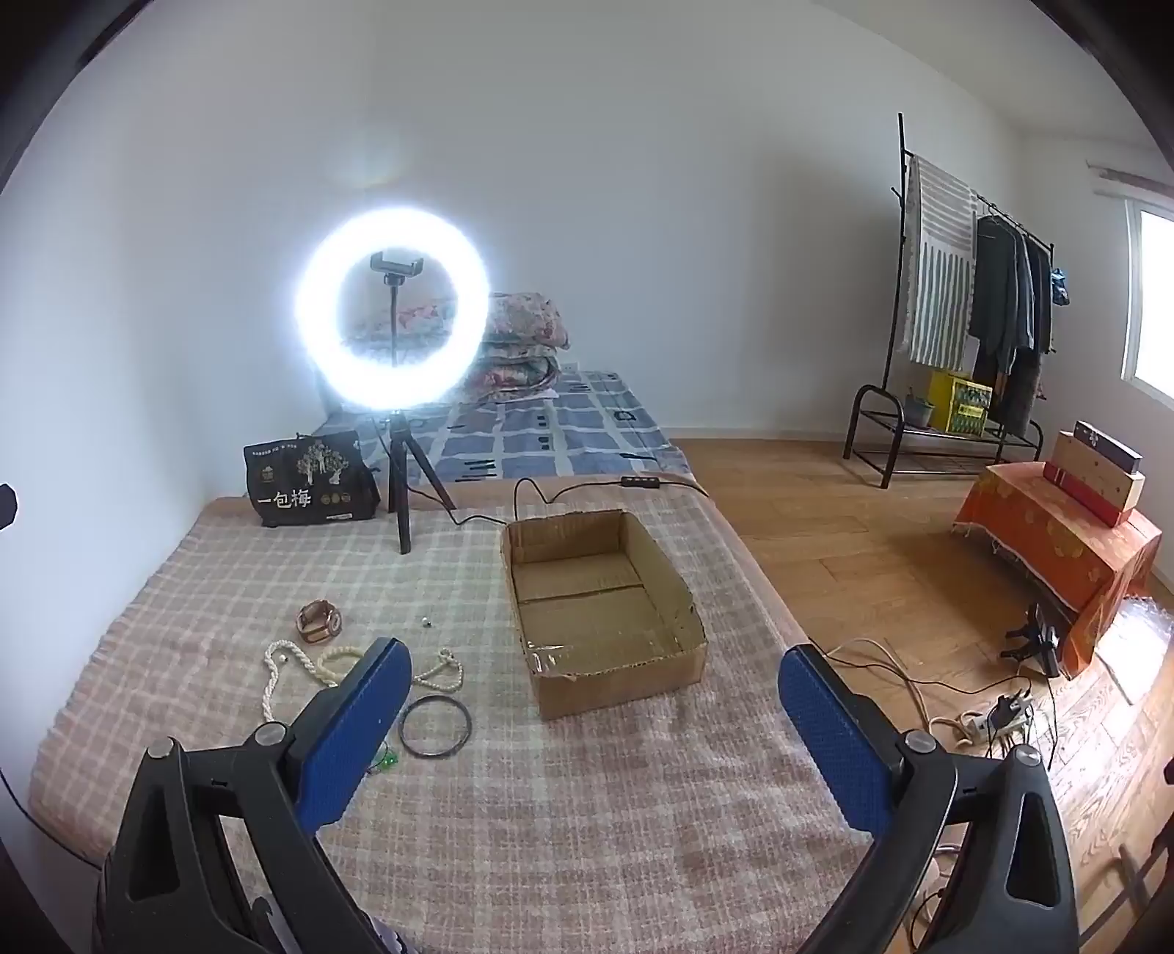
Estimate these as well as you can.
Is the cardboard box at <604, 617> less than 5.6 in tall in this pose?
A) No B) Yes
B
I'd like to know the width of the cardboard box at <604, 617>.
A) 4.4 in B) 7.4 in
B
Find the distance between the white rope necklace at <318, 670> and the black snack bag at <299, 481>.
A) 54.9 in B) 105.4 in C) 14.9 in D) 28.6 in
C
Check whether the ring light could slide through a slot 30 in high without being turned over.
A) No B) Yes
B
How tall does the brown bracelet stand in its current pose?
0.6 in.
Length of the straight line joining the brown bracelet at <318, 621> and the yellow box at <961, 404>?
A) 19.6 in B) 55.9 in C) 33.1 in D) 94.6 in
D
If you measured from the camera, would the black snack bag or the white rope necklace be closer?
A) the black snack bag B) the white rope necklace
B
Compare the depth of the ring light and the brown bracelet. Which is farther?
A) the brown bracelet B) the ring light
B
